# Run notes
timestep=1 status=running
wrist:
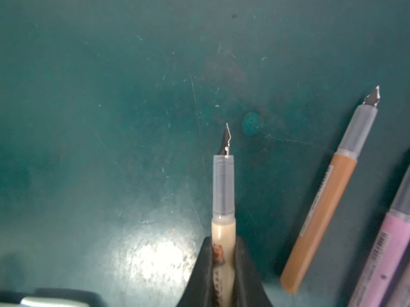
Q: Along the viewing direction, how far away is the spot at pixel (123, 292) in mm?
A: Approximately 127 millimetres
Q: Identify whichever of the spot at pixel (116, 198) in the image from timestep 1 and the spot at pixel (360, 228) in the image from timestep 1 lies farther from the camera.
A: The spot at pixel (116, 198) in the image from timestep 1
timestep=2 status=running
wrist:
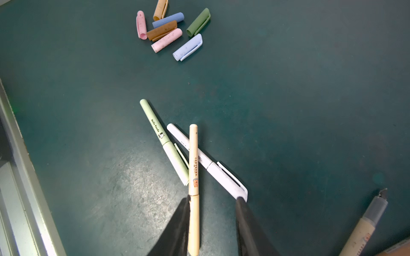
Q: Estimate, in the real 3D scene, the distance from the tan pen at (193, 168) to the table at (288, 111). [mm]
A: Approximately 150 millimetres
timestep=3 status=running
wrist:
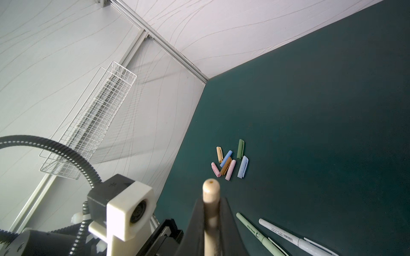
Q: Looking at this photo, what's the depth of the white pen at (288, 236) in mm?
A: Approximately 259 millimetres
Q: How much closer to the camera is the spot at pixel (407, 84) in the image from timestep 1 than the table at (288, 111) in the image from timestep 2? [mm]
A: 113 millimetres
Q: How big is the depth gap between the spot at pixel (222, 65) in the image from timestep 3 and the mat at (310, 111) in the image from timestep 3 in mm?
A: Approximately 401 millimetres
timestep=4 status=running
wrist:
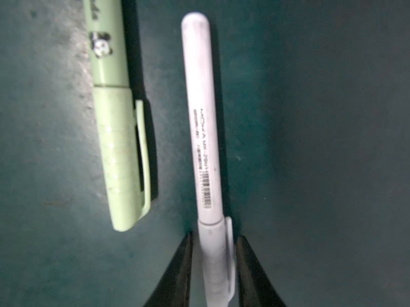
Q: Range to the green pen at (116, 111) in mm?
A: Approximately 67 millimetres
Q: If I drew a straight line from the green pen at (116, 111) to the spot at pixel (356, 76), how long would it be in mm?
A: Approximately 105 millimetres
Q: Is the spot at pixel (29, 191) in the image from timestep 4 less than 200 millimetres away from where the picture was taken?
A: Yes
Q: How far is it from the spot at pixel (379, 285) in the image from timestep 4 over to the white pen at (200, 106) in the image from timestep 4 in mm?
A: Approximately 167 millimetres
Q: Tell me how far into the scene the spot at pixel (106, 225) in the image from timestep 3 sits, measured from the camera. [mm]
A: Approximately 118 millimetres
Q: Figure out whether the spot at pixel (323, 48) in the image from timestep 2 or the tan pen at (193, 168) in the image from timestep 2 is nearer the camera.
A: The tan pen at (193, 168) in the image from timestep 2
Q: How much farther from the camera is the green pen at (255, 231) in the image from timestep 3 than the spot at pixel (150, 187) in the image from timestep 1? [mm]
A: 175 millimetres
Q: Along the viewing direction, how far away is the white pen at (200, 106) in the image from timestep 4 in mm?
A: Approximately 68 millimetres
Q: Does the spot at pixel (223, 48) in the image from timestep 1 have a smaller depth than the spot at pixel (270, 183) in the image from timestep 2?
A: Yes
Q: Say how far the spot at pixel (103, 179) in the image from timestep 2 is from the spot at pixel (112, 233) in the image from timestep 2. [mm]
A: Approximately 66 millimetres
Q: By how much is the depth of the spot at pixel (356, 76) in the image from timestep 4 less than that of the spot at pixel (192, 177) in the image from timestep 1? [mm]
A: 44 millimetres
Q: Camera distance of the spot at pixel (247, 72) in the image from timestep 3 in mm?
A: Approximately 598 millimetres
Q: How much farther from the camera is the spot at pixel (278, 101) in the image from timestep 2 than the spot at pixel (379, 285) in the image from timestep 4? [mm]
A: 94 millimetres
